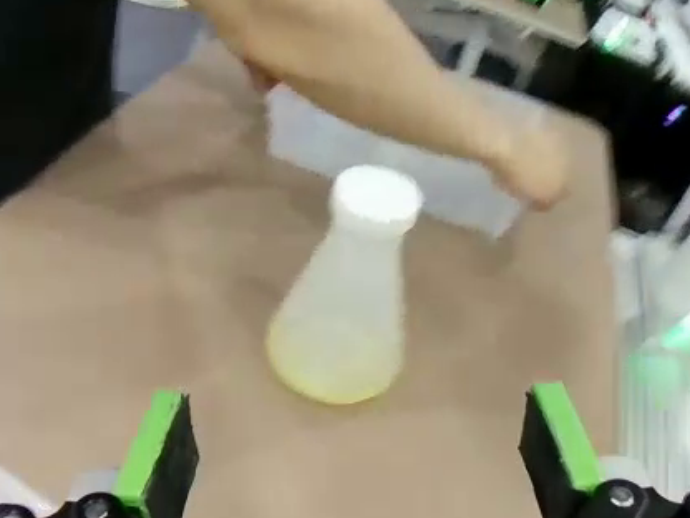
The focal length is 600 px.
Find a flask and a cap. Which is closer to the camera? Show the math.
Flask: at (335, 336), depth ≈ 39.4 cm
Cap: at (380, 198), depth ≈ 35.1 cm
Compare the depths: 35.1 < 39.4
Answer: cap
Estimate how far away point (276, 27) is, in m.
0.404
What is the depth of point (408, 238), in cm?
59.3
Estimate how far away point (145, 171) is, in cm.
58.5
